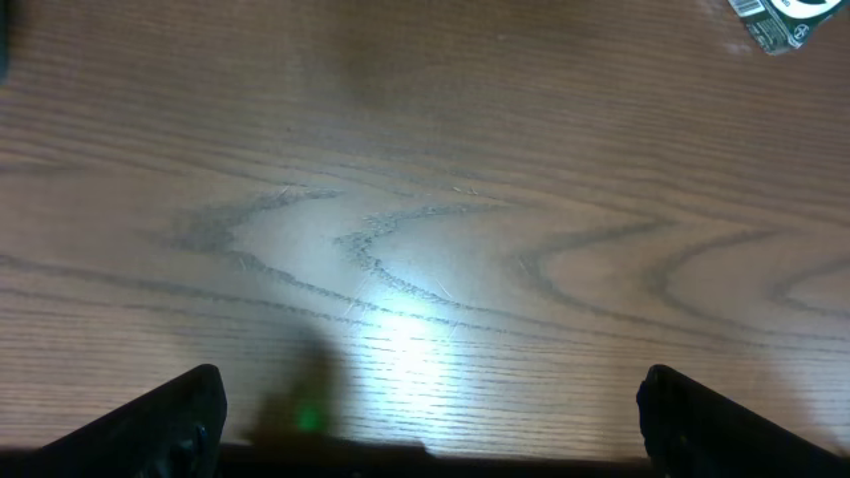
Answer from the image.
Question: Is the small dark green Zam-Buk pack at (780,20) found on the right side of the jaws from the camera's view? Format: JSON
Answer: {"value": true}

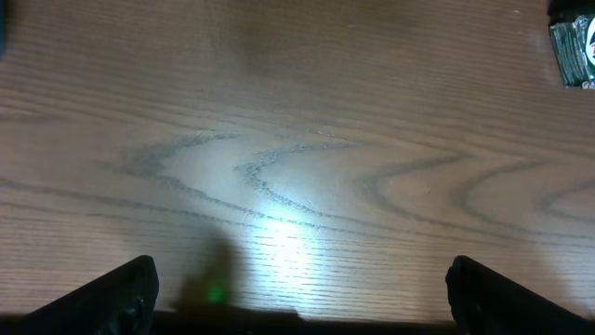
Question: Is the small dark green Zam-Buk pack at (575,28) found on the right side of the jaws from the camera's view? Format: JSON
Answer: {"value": true}

